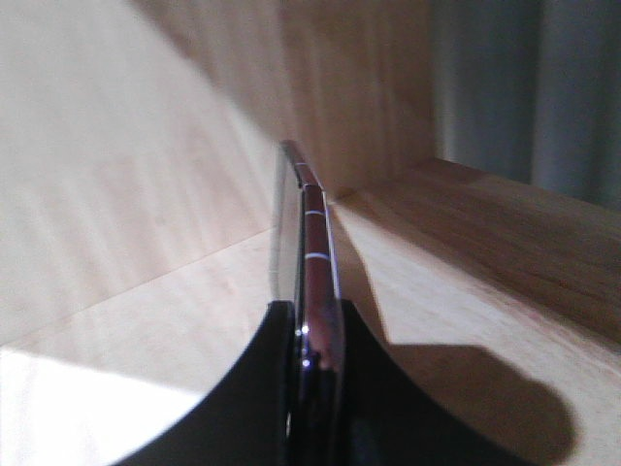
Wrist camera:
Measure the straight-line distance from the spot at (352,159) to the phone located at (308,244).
about 0.202 m

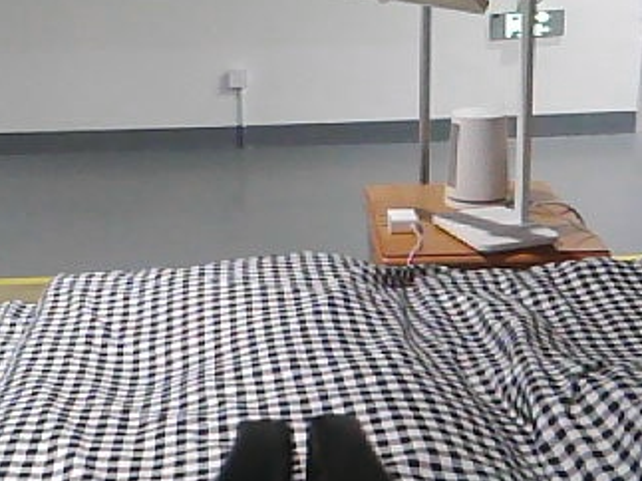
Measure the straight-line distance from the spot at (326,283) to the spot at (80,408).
about 0.393 m

